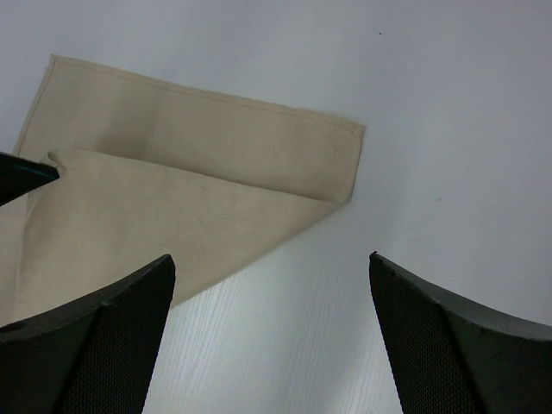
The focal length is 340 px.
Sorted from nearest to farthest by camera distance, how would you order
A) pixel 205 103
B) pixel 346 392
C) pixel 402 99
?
pixel 346 392 → pixel 402 99 → pixel 205 103

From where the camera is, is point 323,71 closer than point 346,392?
No

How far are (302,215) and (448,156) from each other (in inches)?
6.91

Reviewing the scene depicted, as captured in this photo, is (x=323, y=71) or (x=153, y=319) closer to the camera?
(x=153, y=319)

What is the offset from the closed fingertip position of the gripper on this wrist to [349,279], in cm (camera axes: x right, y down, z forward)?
(8.5, 5.8, 22.3)

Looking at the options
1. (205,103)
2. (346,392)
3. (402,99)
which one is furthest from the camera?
(205,103)

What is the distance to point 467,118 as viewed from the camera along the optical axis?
1.232 feet

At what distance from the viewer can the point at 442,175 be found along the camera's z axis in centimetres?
37.1

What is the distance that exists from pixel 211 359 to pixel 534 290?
0.350 m

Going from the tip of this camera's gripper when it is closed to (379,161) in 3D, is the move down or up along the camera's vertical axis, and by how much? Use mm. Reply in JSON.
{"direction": "up", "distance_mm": 74}

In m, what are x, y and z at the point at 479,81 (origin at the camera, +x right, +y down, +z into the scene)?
(0.233, -0.144, 0.380)

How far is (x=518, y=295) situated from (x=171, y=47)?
20.51 inches

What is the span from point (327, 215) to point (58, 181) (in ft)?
1.072

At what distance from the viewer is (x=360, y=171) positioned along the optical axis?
0.390 m

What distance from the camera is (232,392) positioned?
0.378 meters

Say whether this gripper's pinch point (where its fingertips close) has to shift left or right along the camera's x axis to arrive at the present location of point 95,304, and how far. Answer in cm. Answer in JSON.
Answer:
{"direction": "left", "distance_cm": 4.5}

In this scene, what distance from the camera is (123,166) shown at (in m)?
0.432

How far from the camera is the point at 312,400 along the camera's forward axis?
0.359 metres

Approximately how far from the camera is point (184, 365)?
1.293ft

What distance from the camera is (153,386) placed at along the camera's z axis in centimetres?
39.7

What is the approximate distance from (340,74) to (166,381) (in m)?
0.424

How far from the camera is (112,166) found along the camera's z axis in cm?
42.6

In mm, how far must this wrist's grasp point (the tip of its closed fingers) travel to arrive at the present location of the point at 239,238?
260

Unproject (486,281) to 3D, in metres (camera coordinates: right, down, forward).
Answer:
(0.219, 0.076, 0.344)

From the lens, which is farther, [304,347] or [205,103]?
[205,103]

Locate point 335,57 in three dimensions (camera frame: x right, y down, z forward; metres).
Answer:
(0.076, -0.188, 0.420)

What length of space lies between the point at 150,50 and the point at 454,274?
1.598 ft
